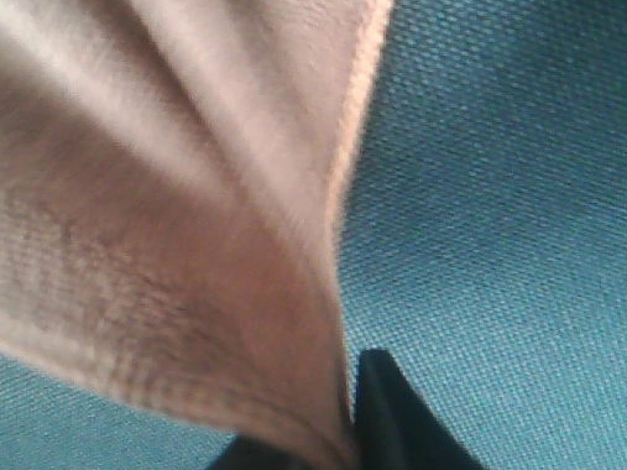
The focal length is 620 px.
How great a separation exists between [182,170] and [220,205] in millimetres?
11

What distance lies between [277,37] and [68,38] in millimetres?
41

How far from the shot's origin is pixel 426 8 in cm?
11.6

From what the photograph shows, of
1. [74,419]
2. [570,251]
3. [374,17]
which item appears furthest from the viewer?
[74,419]

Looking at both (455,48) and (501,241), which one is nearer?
(455,48)

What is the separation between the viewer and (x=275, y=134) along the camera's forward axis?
13.0cm

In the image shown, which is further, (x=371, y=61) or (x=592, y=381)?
(x=592, y=381)

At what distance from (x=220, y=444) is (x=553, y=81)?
0.143 m

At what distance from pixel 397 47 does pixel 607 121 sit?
4.6cm

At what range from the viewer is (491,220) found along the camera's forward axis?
141 mm

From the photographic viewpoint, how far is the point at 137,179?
0.137 metres

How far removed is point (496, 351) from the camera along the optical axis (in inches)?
6.40

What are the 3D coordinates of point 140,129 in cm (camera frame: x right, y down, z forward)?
(-3.7, -2.2, 13.3)

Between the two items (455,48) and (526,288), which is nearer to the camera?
(455,48)

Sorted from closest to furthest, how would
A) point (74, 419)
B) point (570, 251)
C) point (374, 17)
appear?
1. point (374, 17)
2. point (570, 251)
3. point (74, 419)

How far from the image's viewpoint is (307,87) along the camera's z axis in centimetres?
12.6

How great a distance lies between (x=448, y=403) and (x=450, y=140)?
82mm

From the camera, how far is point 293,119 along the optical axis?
0.129m

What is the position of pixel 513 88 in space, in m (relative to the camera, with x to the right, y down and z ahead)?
(0.040, -0.029, 0.123)

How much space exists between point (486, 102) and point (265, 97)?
0.045 meters

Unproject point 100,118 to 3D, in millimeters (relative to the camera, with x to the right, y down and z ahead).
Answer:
(-45, -25, 133)

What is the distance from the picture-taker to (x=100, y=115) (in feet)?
0.436

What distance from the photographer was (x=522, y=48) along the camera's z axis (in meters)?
0.118
